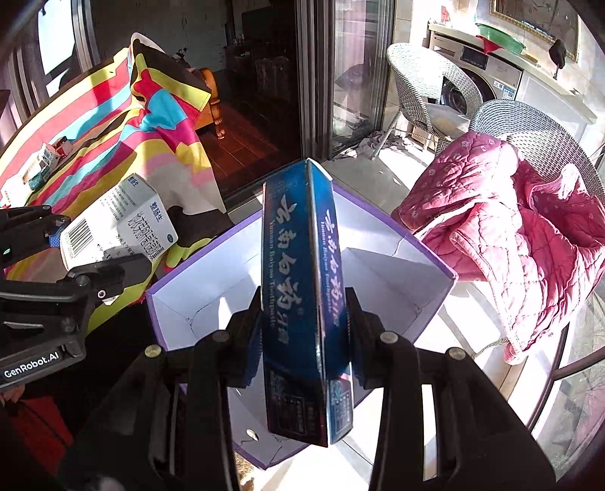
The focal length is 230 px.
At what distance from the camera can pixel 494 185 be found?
0.39 m

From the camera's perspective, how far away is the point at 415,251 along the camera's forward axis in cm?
27.0

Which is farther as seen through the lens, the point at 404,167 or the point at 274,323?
the point at 404,167

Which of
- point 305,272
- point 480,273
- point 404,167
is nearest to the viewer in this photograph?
point 305,272

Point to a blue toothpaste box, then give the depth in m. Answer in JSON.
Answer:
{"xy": [302, 286], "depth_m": 0.087}

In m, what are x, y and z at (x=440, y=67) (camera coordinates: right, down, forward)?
(0.709, -0.890, 0.827)

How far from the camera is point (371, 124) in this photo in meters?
1.40

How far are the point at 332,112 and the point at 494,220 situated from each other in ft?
3.03

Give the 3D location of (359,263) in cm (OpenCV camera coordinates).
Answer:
(8.6, 4.1, 36.0)

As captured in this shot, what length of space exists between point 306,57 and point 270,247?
1.03m

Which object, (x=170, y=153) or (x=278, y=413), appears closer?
(x=278, y=413)

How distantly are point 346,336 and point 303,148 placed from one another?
3.906 feet

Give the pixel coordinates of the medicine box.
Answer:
(113,223)

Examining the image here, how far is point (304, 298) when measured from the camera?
0.09m

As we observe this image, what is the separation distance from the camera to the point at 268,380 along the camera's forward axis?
80mm

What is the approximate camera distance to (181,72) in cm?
29.1

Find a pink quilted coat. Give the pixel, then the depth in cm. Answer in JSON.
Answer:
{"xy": [503, 230], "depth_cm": 37.2}

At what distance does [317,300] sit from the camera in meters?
0.08

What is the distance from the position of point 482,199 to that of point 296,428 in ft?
1.75

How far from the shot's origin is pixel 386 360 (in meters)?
0.07
